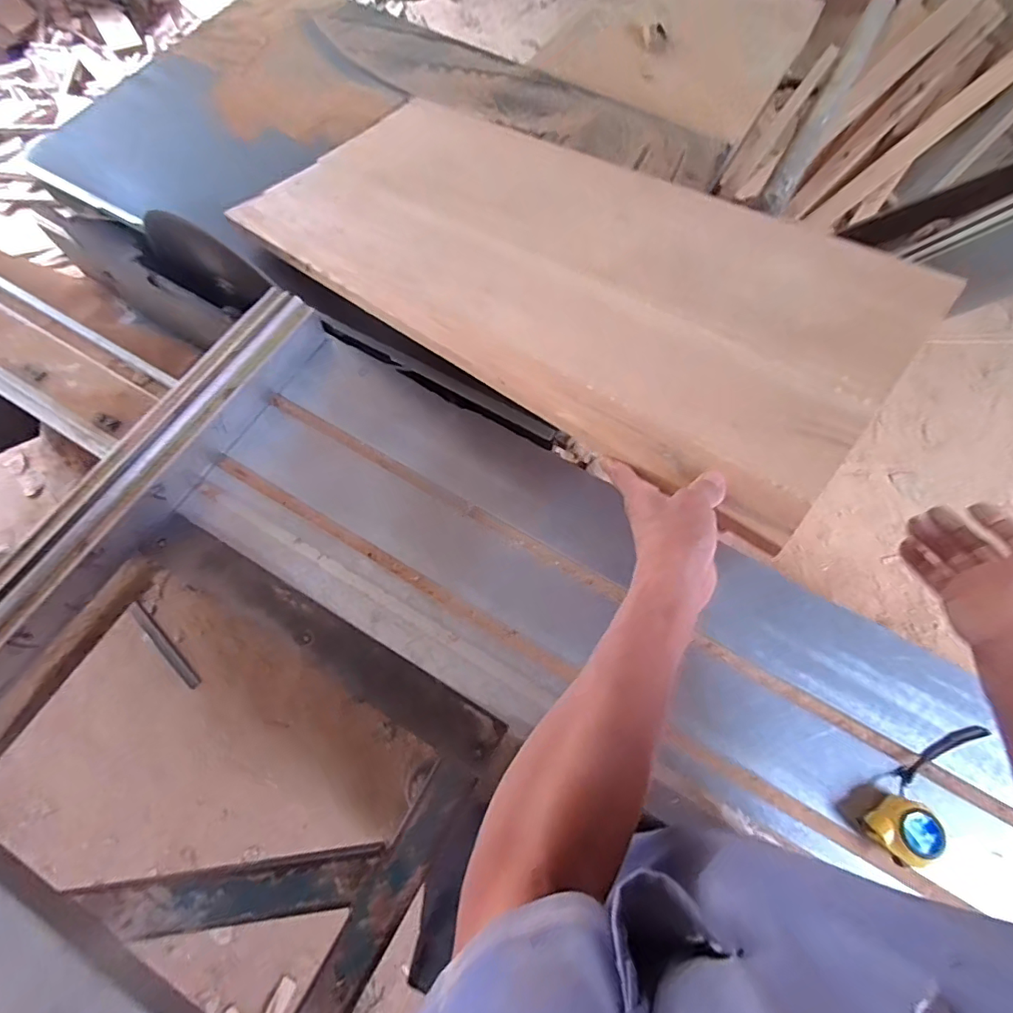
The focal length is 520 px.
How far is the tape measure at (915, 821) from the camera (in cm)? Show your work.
Edge pixels: (983, 726), (895, 863)
True span: about 16.2 cm
Span in pixels = sqrt((983 - 895)^2 + (863 - 726)^2) = 163 px
Depth = focal length * true span / span in pixels = 520 * 16.2 / 163 = 51.7 cm
